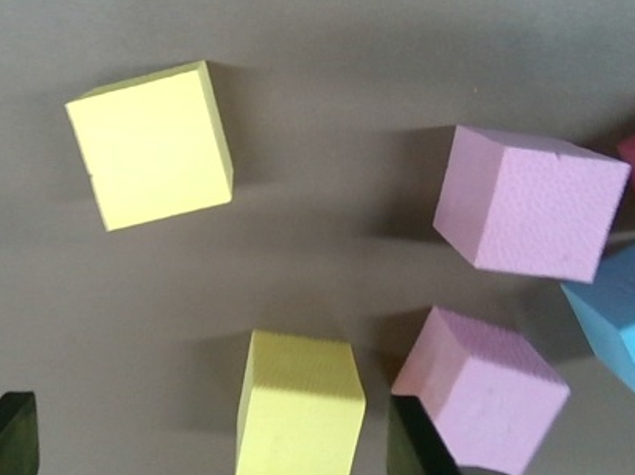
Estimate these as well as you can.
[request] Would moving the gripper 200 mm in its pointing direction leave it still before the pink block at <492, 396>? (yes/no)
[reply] No.
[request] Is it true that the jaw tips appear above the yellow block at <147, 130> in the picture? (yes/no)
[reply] No.
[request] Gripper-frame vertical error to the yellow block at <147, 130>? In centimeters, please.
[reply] 8.3 cm up.
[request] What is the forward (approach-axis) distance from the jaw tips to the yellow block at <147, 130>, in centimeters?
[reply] 11.9 cm.
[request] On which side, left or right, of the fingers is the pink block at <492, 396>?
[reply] Right.
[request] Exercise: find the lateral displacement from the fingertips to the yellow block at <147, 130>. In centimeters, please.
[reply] 3.6 cm left.
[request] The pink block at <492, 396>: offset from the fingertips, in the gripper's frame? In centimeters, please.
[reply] 13.7 cm right; 5.5 cm down; 15.2 cm forward.
